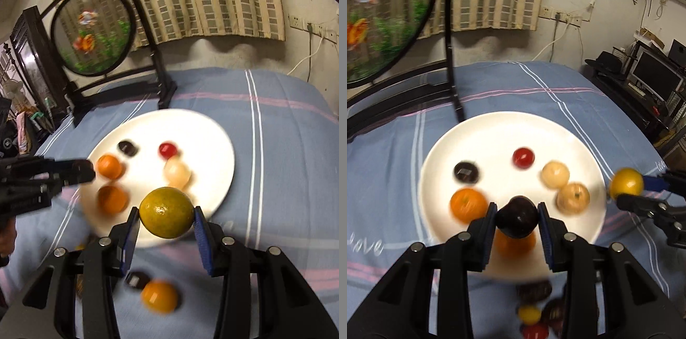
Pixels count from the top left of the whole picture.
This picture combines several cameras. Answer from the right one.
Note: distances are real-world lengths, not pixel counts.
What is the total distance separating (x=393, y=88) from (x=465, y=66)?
9.68 inches

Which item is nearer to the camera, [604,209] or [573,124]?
[604,209]

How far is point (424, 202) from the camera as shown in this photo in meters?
0.168

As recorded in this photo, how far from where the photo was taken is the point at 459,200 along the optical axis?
0.162 meters

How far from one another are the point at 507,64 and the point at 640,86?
4.297 feet

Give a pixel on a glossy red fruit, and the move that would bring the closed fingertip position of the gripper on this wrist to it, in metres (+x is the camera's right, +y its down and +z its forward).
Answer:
(523, 158), offset (0.010, -0.048, 0.093)

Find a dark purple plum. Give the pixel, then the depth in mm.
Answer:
[517, 220], 106 mm

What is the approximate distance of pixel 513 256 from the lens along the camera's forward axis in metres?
0.157

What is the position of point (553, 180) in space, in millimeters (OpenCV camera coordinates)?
(49, 15, 210)

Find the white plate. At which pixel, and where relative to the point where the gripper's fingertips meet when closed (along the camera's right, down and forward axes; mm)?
(490,130), offset (-43, -96, 130)

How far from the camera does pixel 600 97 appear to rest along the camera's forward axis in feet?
1.294

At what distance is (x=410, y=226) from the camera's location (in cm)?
17.5

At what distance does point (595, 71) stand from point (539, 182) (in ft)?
3.788

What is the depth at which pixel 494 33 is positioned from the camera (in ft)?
2.209

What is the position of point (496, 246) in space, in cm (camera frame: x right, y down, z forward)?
(-2.1, 8.4, 16.0)

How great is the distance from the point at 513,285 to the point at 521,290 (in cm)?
1.8

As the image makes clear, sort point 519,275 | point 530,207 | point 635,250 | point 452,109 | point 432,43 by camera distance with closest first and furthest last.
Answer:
point 530,207 → point 519,275 → point 635,250 → point 452,109 → point 432,43

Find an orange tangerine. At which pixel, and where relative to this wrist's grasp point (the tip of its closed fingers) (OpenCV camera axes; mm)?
(469,204), offset (-51, 7, 32)

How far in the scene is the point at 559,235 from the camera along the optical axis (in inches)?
3.33

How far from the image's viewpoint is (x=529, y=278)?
136 mm

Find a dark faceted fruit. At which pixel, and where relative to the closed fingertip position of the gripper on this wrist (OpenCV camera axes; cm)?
(466, 172), offset (-6.3, -2.8, 6.7)

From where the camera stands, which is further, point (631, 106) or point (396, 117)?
point (631, 106)
